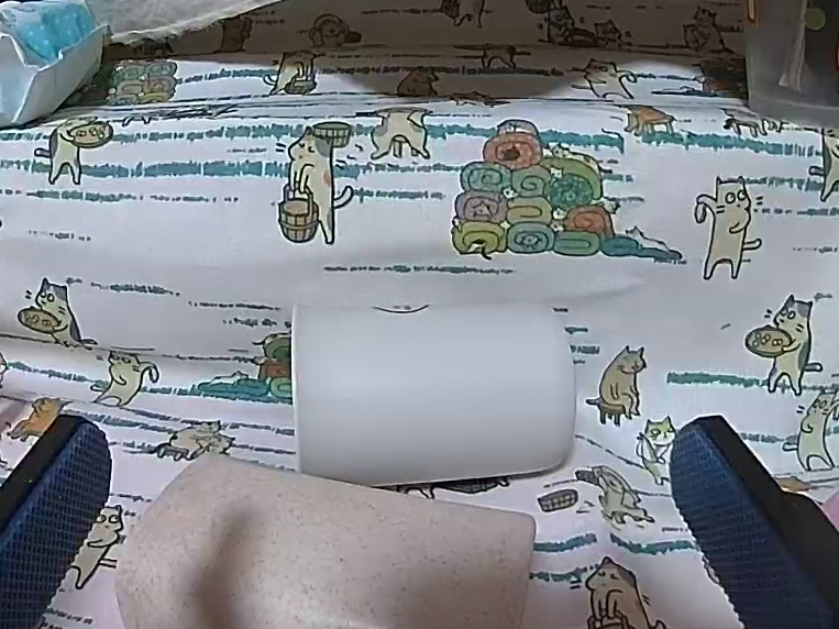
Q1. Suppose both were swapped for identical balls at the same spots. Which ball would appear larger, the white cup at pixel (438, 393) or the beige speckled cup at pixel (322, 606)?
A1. the beige speckled cup

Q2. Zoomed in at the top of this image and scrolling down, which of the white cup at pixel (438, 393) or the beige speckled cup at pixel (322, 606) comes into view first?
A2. the white cup

